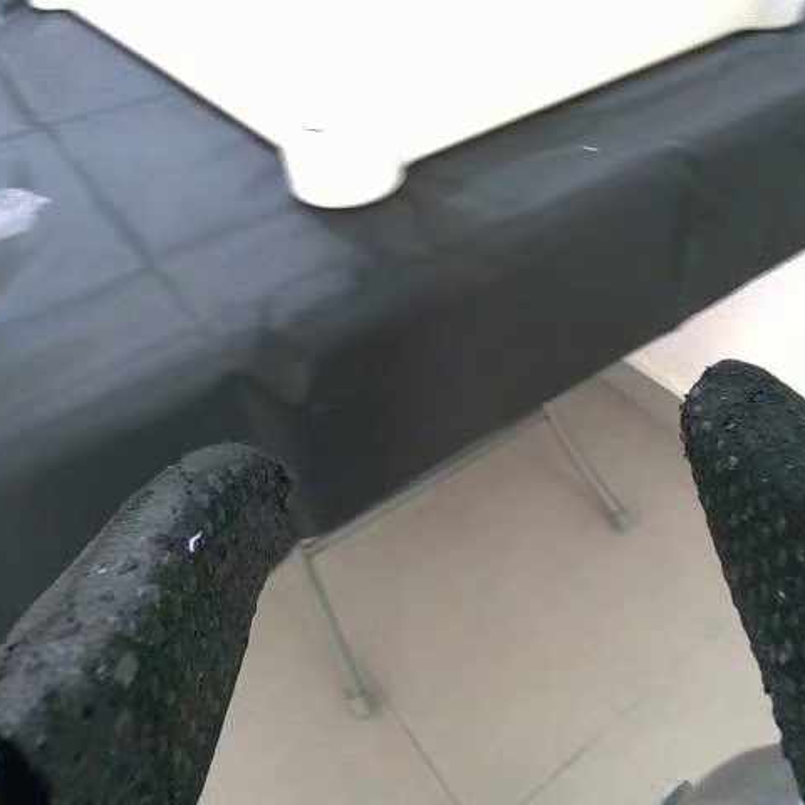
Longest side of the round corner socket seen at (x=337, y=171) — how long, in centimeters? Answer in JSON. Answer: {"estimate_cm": 5.7}
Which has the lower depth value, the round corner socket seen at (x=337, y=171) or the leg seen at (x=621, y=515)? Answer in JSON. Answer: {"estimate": "round corner socket"}
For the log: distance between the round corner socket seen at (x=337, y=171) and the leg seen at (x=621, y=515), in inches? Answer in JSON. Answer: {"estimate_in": 32.2}
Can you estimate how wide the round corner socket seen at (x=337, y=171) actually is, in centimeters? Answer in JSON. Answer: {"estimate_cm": 3.4}
